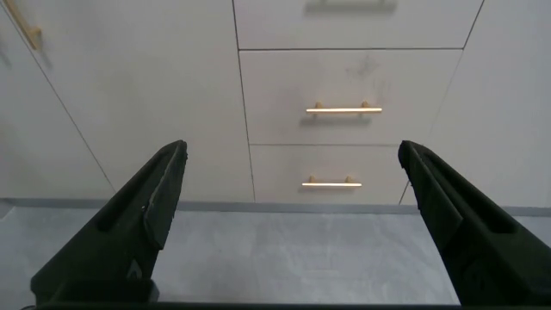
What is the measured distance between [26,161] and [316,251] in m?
0.839

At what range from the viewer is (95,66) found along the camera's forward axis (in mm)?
568

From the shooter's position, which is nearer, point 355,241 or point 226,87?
point 226,87

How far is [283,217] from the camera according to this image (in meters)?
0.877

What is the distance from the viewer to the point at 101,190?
0.836m

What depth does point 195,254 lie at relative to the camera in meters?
0.781

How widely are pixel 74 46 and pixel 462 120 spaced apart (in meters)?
0.825

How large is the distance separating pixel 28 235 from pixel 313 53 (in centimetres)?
96.6

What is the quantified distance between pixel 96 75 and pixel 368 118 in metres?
0.589

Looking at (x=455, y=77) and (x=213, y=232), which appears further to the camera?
(x=213, y=232)

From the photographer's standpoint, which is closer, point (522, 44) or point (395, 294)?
point (522, 44)

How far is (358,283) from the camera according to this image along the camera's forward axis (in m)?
0.721

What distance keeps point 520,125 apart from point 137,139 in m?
0.897

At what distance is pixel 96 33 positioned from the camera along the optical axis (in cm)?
52.2

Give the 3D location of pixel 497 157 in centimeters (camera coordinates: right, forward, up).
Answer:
(55.6, 70.0, -0.8)

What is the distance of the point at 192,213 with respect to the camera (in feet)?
2.892

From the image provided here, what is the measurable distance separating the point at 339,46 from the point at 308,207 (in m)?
0.525

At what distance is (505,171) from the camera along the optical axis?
73.2 centimetres

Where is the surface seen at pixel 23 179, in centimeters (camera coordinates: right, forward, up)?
(-73.6, 81.7, -7.5)

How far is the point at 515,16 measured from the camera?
48.3 cm

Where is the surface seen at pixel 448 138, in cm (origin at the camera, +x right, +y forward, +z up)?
(40.7, 66.0, 3.8)
